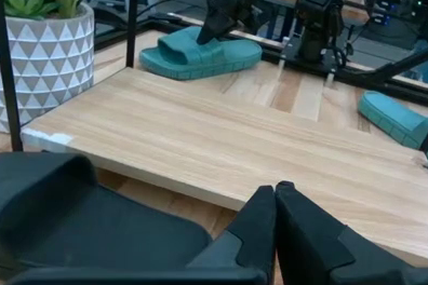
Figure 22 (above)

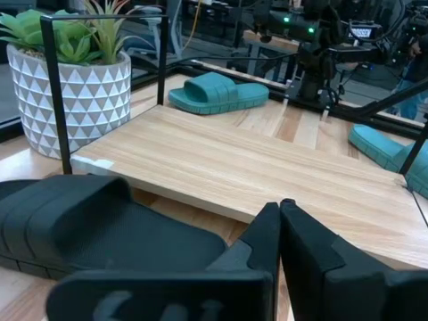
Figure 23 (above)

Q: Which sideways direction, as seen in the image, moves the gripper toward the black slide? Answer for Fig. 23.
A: left
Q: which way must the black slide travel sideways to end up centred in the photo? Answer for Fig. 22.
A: right
